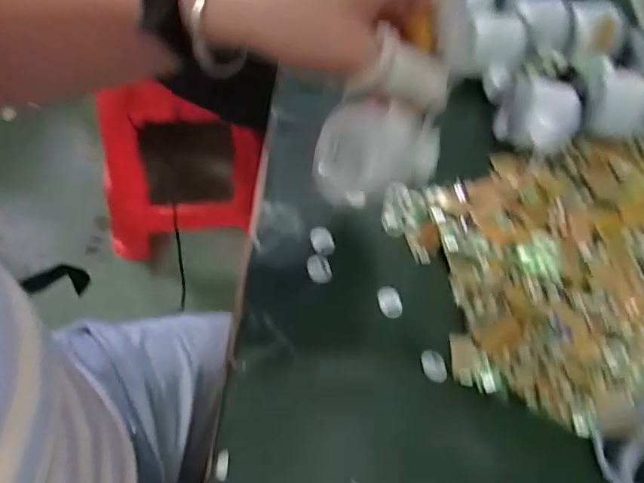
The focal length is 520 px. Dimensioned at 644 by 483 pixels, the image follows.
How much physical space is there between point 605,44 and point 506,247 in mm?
284

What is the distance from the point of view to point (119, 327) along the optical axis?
0.537 meters

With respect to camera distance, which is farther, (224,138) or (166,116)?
(224,138)

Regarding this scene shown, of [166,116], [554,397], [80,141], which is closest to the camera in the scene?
[554,397]

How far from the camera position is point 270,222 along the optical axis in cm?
39.9

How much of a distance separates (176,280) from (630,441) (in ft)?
3.447

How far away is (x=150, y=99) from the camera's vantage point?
2.877 feet

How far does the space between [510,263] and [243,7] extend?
27.3 cm

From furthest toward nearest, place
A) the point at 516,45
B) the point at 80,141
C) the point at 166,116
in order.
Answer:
the point at 80,141
the point at 166,116
the point at 516,45

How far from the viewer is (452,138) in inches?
23.86

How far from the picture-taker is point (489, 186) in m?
0.473

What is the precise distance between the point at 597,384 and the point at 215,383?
1.104ft

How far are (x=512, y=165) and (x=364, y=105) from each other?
214 millimetres

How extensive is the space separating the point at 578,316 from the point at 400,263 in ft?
0.462

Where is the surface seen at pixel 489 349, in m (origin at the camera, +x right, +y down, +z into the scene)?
(0.119, 0.077, 0.371)

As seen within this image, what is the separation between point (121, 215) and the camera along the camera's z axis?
1160 mm

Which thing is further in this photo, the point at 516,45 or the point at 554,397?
the point at 516,45

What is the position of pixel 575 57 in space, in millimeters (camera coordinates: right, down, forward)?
(282, -205, 581)

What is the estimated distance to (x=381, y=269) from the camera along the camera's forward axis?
0.405 m

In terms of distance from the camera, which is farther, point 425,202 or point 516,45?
point 516,45

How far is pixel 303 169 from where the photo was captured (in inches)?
19.63

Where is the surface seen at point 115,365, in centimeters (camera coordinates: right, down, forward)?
(-19.7, 11.9, 49.8)

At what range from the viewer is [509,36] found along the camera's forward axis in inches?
21.34
